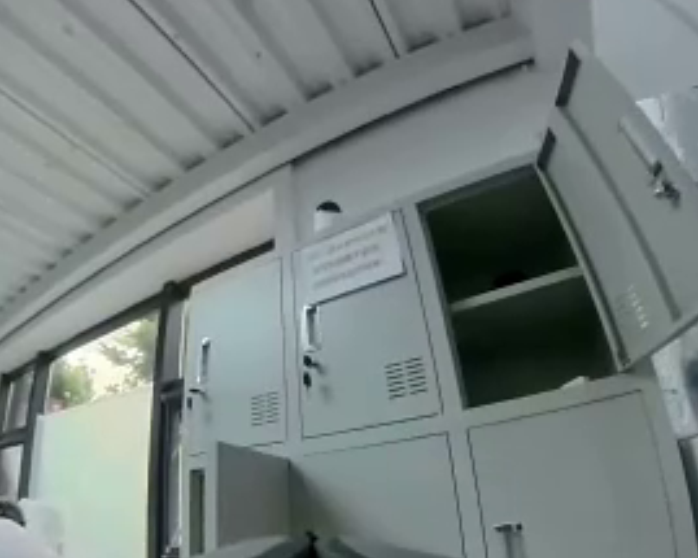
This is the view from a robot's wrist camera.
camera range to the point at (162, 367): 1.92 metres.
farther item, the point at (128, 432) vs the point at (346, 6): The point at (128, 432).
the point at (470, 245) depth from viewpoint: 0.91 metres.
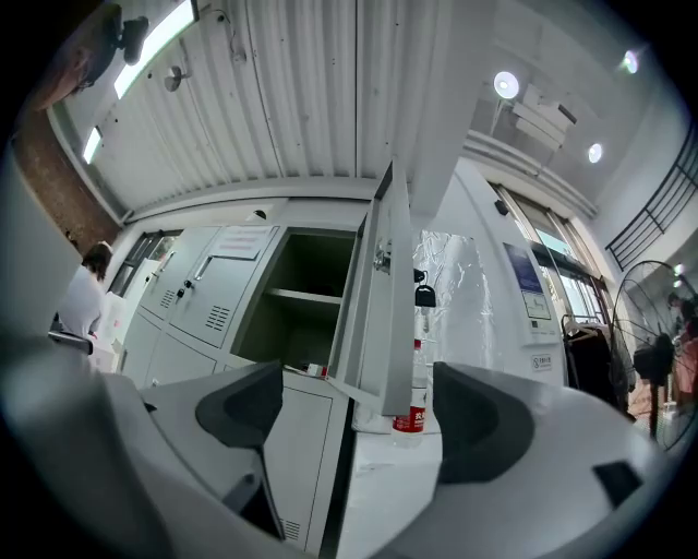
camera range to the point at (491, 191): 1.60 metres.
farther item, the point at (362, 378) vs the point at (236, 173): The point at (236, 173).
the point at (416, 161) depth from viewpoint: 1.14 metres.
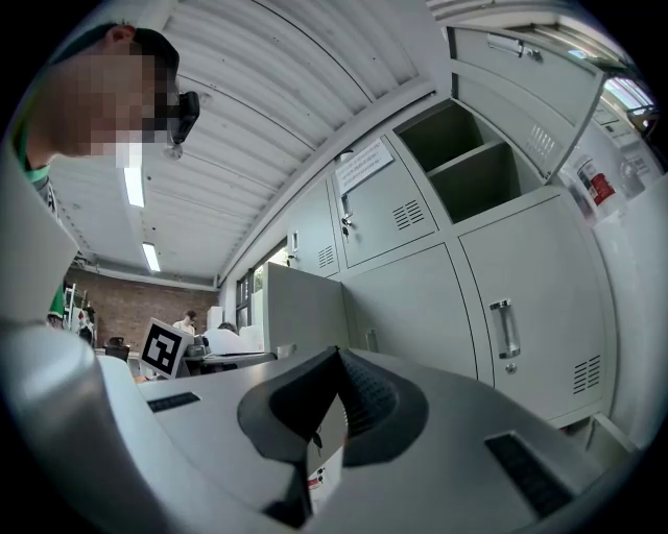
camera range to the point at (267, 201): 1.97 metres.
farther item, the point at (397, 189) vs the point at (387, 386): The point at (397, 189).
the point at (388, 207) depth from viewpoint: 0.40 metres.
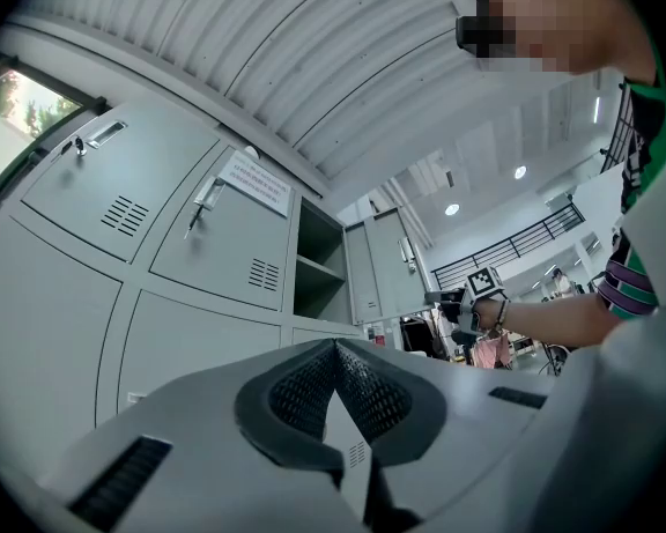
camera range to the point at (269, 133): 1.17 metres.
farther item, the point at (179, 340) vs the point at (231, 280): The point at (231, 280).
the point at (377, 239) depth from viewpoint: 0.66 metres.
